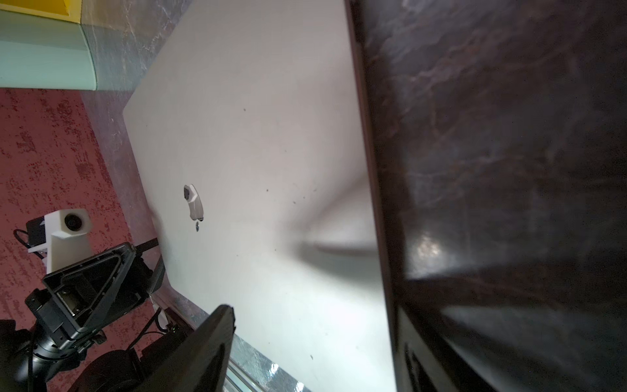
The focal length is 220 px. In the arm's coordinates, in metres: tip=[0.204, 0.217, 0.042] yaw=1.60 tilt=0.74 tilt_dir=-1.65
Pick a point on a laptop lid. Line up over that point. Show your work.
Laptop lid: at (258, 111)
Where the gripper would land: (331, 296)
Gap right in the image ≈ -0.045 m
Gap up in the image ≈ 0.076 m
Image right, in the arm's axes = (cos(yaw), sin(yaw)) = (cos(1.60), sin(1.60)) = (-0.029, 1.000)
Image up, in the arm's axes = (-sin(yaw), cos(yaw)) = (-1.000, -0.029)
Move = gap right × image right + gap up × image up = -0.045 × (-0.029, 1.000) + 0.076 × (-1.000, -0.029) = (-0.075, -0.047) m
Target = tip + move = (0.204, 0.217) + (-0.075, -0.047) = (0.129, 0.170) m
Distance to move = √((-0.075)² + (-0.047)²) = 0.089 m
Lined up already (within 0.02 m)? 0.089 ≥ 0.02, so no
